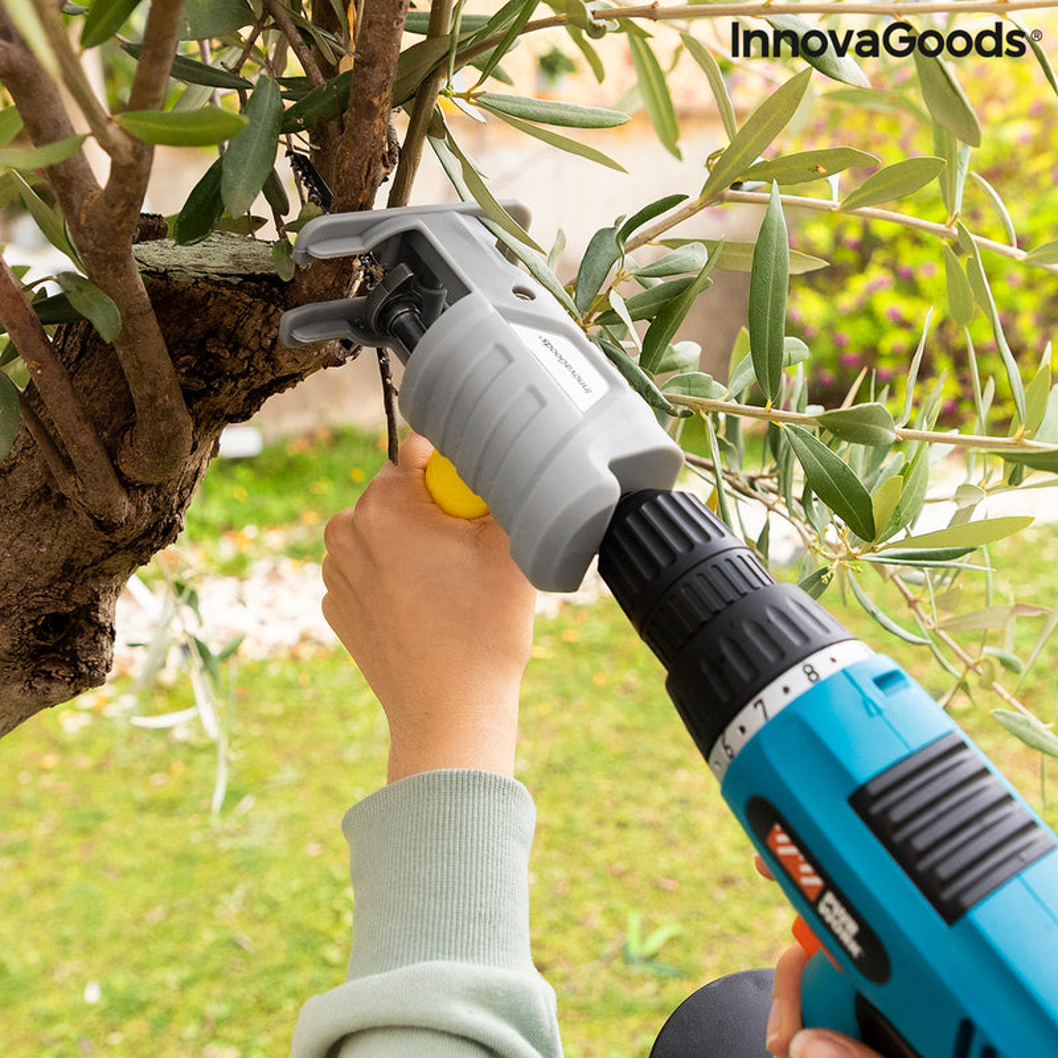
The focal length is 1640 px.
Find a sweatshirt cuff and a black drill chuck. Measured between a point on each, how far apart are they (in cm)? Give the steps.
Sweatshirt cuff: pixel (441, 872), depth ≈ 60.5 cm
Black drill chuck: pixel (705, 606), depth ≈ 54.6 cm
Difference in the image plane ≈ 13.6 cm
Depth difference = 60.5 - 54.6 = 5.9 cm
Distance = √(difference in the image plane² + depth difference²) = √(13.6² + 5.9²) = 14.8 cm
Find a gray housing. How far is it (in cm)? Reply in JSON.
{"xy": [501, 384], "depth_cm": 54.6}
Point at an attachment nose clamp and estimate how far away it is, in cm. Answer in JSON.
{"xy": [369, 315], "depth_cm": 58.1}
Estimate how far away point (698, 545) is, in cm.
55.3
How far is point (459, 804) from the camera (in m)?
0.609
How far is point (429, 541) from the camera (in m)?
0.649
